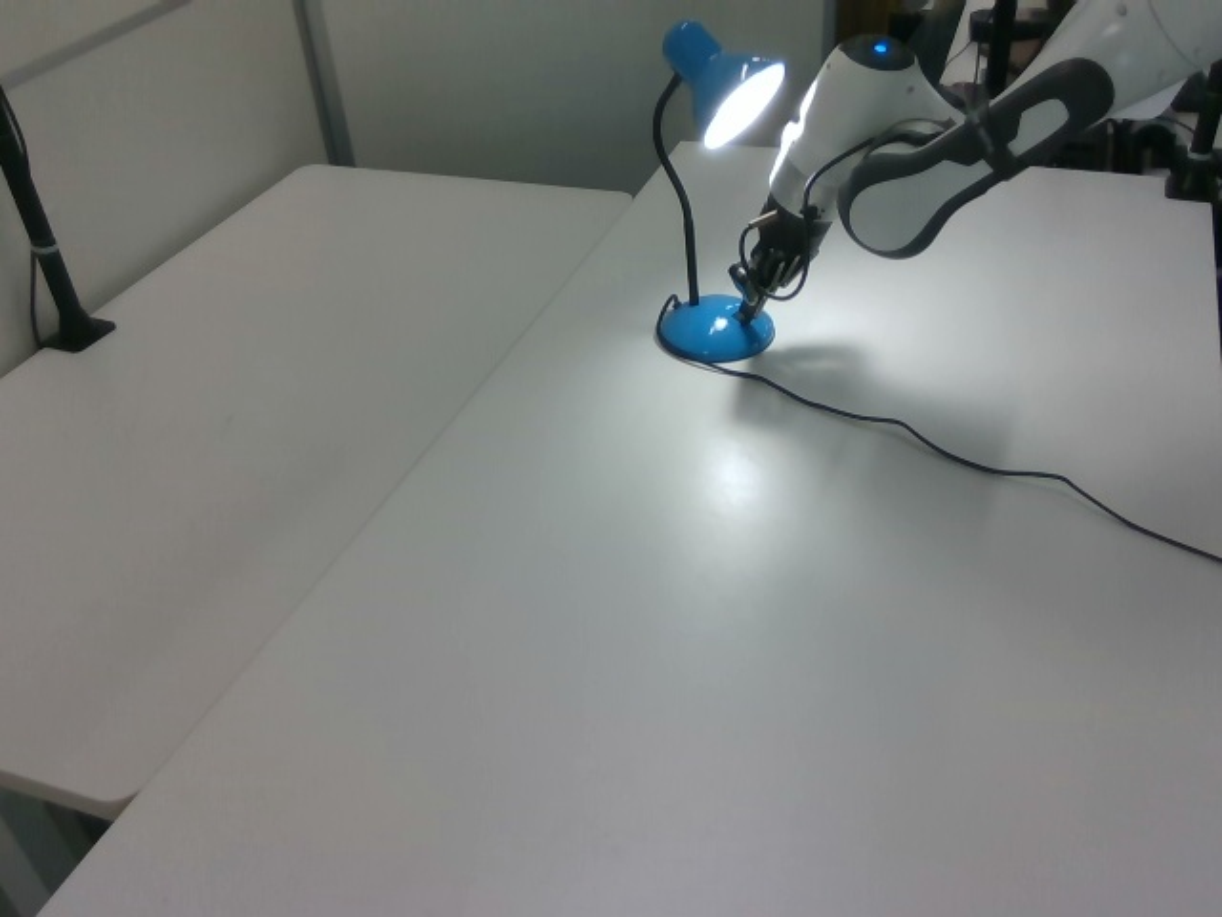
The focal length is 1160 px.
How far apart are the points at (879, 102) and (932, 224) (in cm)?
13.4
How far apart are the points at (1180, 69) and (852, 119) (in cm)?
28.4
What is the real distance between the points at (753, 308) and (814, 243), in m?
0.130
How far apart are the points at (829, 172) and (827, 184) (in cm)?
1.3
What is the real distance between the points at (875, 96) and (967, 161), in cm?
13.0
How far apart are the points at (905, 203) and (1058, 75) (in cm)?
16.1
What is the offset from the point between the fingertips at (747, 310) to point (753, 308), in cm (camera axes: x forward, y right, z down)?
-2.0, 0.4, 0.0
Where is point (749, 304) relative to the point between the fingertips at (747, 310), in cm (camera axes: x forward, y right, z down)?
-2.8, -0.1, -0.3
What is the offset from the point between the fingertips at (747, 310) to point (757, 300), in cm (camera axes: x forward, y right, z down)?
-3.0, 0.7, -0.7
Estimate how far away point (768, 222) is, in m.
1.238
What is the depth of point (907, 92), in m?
1.089
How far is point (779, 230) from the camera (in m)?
1.230
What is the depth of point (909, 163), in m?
1.031
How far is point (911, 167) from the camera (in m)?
1.030
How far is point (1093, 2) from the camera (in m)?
0.947
